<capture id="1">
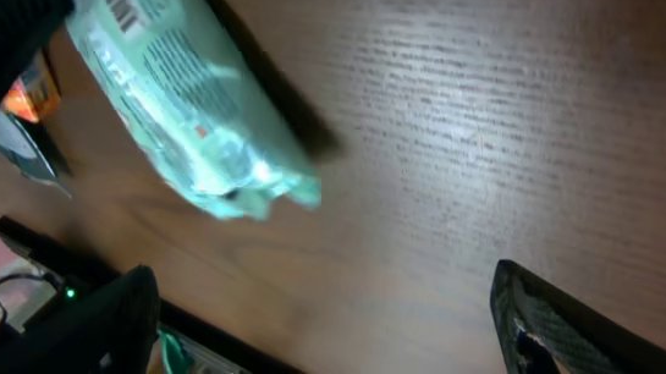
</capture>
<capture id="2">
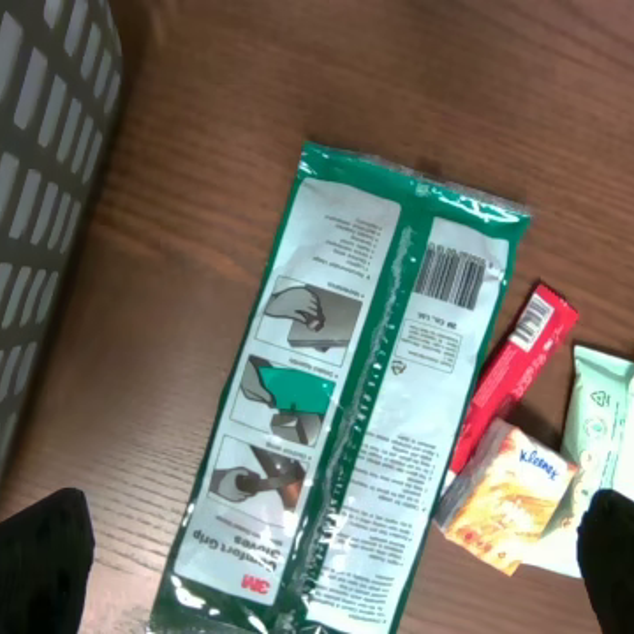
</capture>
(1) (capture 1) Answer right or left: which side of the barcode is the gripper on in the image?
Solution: right
